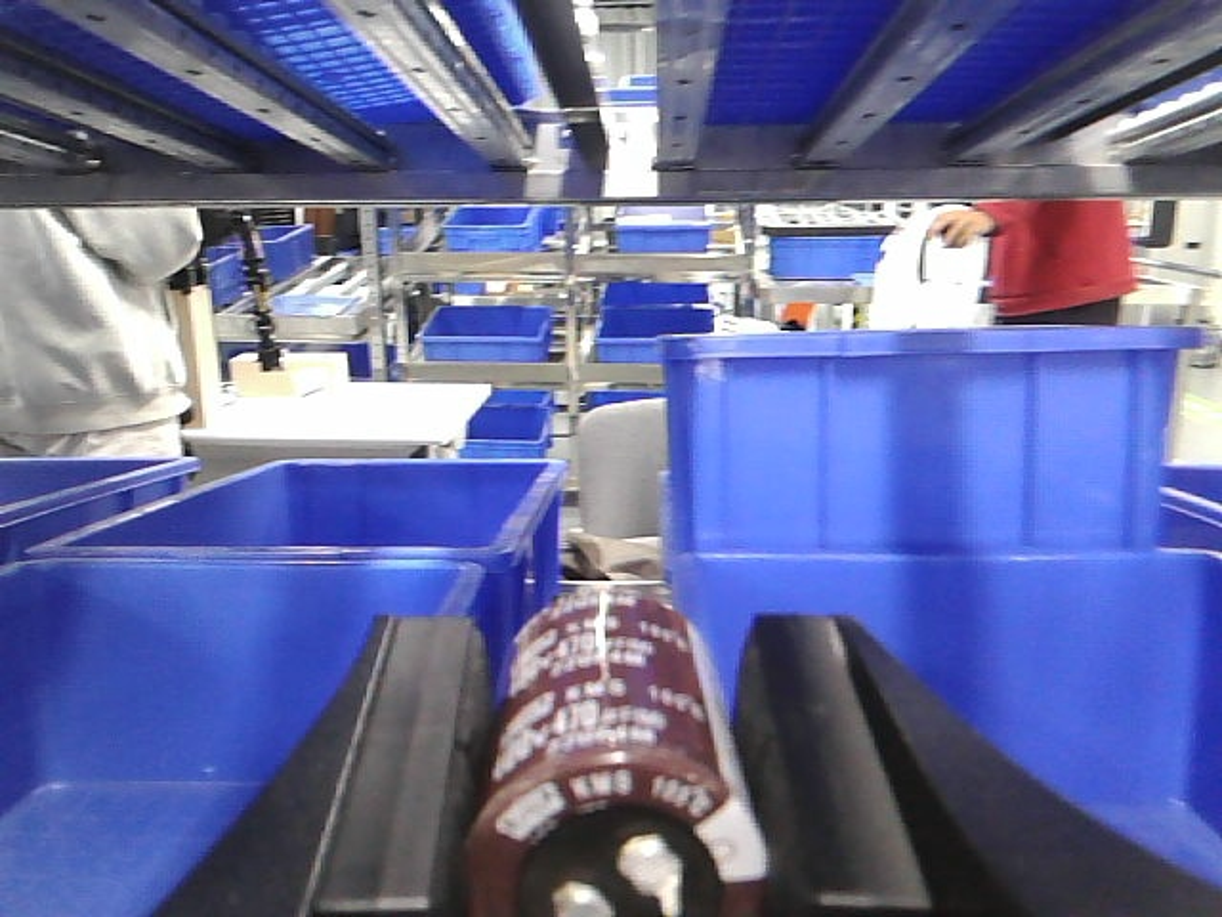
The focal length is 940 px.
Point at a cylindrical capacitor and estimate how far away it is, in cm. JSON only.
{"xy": [617, 812], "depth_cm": 8.8}
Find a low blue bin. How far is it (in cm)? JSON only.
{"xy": [1079, 658], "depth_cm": 60.3}
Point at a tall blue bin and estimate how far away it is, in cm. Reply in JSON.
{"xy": [489, 514], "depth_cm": 107.0}
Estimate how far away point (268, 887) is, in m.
0.074
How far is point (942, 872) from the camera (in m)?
0.076
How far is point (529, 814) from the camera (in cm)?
8.7
